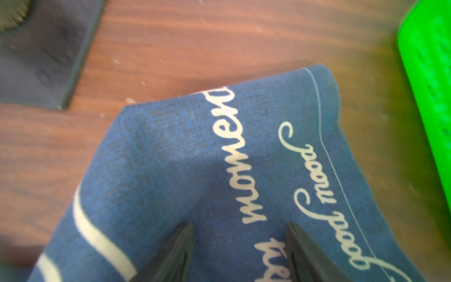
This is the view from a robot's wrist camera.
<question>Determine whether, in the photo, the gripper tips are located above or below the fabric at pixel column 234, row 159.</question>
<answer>below</answer>
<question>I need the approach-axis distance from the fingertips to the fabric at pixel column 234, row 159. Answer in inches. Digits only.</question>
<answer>0.9</answer>
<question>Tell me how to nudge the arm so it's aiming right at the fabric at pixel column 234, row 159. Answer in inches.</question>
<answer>0.1 to the right, 1.3 up</answer>
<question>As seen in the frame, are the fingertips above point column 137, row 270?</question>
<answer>yes</answer>
